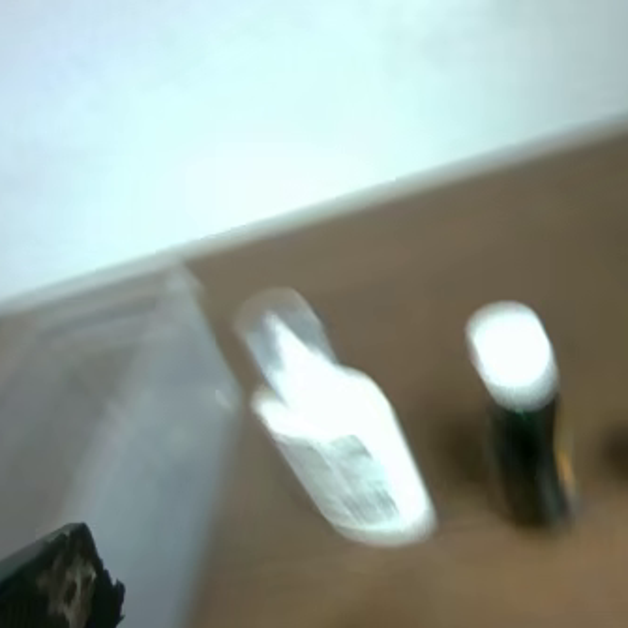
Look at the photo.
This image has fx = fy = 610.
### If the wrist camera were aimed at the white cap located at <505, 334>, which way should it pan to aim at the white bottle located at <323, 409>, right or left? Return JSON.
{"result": "left"}

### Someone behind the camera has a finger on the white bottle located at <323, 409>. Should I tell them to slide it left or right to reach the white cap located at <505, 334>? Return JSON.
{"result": "right"}

